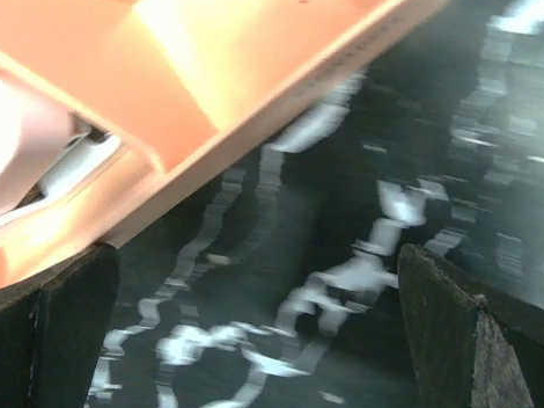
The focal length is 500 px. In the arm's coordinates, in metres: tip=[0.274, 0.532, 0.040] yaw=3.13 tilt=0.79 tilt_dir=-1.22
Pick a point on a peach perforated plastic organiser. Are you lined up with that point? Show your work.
Peach perforated plastic organiser: pixel (183, 22)
Where the gripper would land if it went straight down: (274, 242)
Offset right in the picture ≈ -0.026 m
Offset up in the picture ≈ 0.070 m
Picture right, in the arm's axes = (cos(yaw), sin(yaw)) = (cos(3.13), sin(3.13)) = (-1.000, 0.012)
Picture up, in the arm's axes = (-sin(yaw), cos(yaw)) = (-0.012, -1.000)
Move = offset right * picture right + offset up * picture up = -0.026 * (-1.000, 0.012) + 0.070 * (-0.012, -1.000) = (0.025, -0.070) m
Goal = tip + move = (0.274, 0.532) + (0.025, -0.070) = (0.299, 0.462) m
Length of the move = sqrt(0.025^2 + (-0.070)^2) = 0.074 m
Lined up (within 0.02 m)? 0.074 >= 0.02, so no
